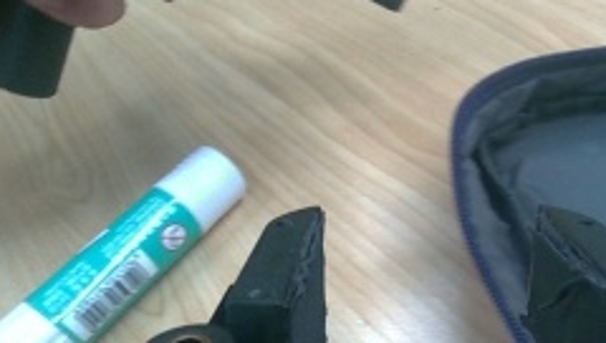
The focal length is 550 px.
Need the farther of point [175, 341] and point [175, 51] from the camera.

point [175, 51]

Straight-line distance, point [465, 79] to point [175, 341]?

about 8.8 inches

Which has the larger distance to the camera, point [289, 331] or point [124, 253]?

point [124, 253]

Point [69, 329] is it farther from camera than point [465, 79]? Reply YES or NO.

NO

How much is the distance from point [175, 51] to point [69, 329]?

about 7.3 inches

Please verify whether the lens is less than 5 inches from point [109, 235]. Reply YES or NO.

NO

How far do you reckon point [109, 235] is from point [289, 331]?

about 5.6 inches

